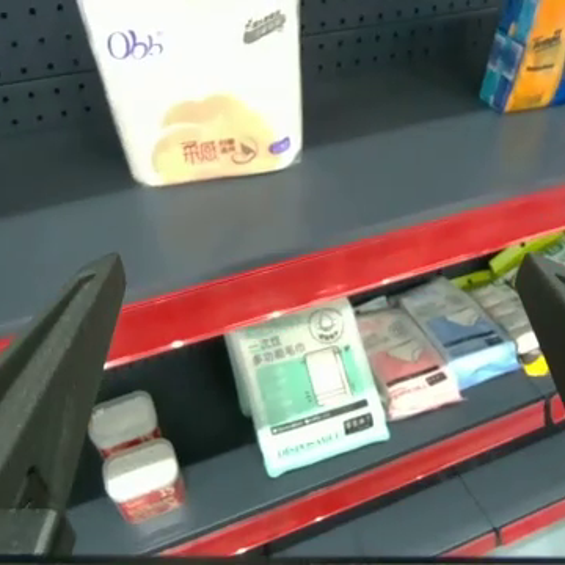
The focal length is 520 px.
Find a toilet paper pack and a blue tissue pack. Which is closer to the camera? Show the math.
Toilet paper pack: pixel (198, 87), depth ≈ 39.2 cm
Blue tissue pack: pixel (564, 47), depth ≈ 49.4 cm
Comparison: 39.2 < 49.4
Closer to the camera: toilet paper pack
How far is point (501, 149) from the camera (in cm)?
47.1
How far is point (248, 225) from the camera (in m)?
0.401
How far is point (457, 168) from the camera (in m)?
0.447
